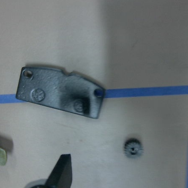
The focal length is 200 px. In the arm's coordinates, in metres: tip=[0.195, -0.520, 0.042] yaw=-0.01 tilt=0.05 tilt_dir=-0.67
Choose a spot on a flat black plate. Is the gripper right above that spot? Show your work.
Flat black plate: pixel (60, 91)
Where the gripper would land: (123, 128)
Gap right in the picture ≈ -0.066 m
Gap up in the picture ≈ 0.047 m
Picture right, in the arm's axes = (cos(yaw), sin(yaw)) = (cos(-0.01), sin(-0.01)) = (1.000, -0.010)
Picture up, in the arm's axes = (-sin(yaw), cos(yaw)) = (0.010, 1.000)
Move = gap right × picture right + gap up × picture up = -0.066 × (1.000, -0.010) + 0.047 × (0.010, 1.000) = (-0.066, 0.048) m
Target = tip + move = (0.195, -0.520) + (-0.066, 0.048) = (0.129, -0.472) m
Length of the move = √((-0.066)² + 0.048²) = 0.082 m
Lined up (within 0.02 m)? 0.082 ≥ 0.02, so no
